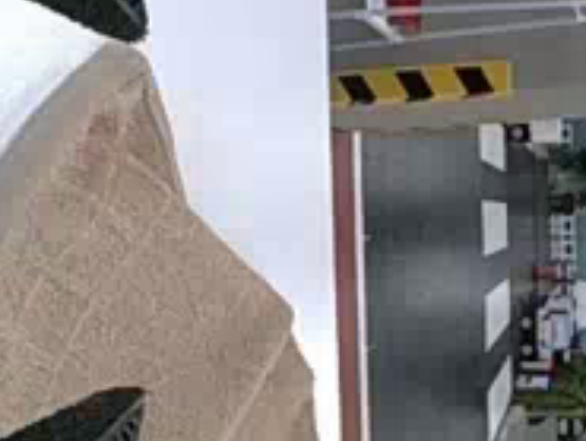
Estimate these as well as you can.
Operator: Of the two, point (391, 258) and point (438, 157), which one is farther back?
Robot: In this photo, of point (391, 258) and point (438, 157), the more distant one is point (438, 157).
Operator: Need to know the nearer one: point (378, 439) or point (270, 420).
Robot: Depth-wise, of point (378, 439) and point (270, 420), the nearer is point (270, 420).
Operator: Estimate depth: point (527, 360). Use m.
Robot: The distance from the camera to point (527, 360) is 7.79 metres.
